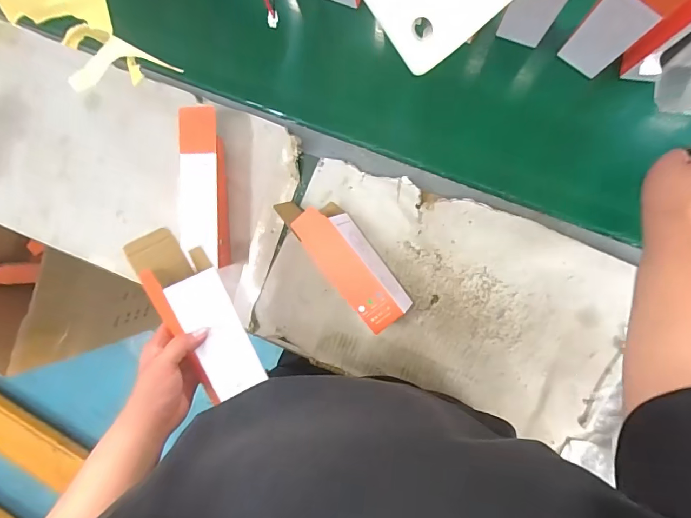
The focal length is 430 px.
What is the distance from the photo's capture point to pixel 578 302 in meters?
0.614

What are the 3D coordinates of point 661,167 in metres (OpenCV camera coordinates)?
(0.363, -0.105, 0.490)

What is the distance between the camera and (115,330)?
1183 millimetres

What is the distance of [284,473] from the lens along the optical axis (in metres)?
0.279

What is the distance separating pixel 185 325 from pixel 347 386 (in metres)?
0.228

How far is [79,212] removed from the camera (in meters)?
0.724

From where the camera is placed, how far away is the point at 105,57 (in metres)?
0.299

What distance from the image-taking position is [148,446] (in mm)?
450

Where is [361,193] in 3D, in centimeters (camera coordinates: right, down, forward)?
(2.4, -10.0, 64.8)

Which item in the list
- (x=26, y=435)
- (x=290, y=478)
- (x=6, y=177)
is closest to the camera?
(x=290, y=478)

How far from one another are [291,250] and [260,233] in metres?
0.057

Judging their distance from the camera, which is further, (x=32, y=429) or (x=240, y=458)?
(x=32, y=429)

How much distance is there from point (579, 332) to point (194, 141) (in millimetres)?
627

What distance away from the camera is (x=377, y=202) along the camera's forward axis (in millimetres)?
642

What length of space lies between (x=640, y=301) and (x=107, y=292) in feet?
3.641

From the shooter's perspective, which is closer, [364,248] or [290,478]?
[290,478]

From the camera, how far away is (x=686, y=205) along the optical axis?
447mm

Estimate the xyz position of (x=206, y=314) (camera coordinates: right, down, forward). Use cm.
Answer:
(-16.4, 6.6, 50.4)

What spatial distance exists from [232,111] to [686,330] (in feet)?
2.040

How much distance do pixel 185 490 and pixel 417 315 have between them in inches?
17.26

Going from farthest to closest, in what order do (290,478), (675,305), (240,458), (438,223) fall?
(438,223) > (675,305) > (240,458) > (290,478)

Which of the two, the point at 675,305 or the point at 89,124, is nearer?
the point at 675,305

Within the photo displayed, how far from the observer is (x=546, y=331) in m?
0.622
